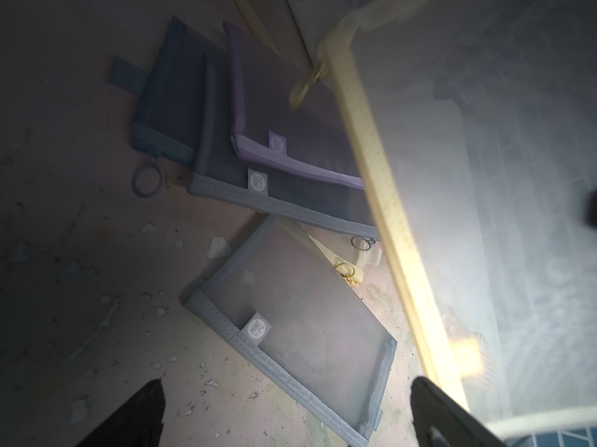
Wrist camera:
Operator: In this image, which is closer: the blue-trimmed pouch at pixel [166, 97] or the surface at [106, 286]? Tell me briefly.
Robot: The surface at [106, 286], it seems.
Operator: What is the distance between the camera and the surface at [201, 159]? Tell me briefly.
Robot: 19.0 cm.
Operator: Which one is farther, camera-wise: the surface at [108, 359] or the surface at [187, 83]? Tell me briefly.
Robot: The surface at [187, 83] is further.
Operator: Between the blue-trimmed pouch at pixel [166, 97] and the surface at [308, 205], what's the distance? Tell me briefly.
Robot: Estimated: 14.8 cm.
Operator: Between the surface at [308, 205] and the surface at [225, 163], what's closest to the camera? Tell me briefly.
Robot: the surface at [225, 163]
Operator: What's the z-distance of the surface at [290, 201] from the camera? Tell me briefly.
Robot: 23.7 cm, roughly.
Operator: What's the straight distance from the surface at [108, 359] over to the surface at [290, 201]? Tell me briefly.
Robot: It comes to 17.3 cm.
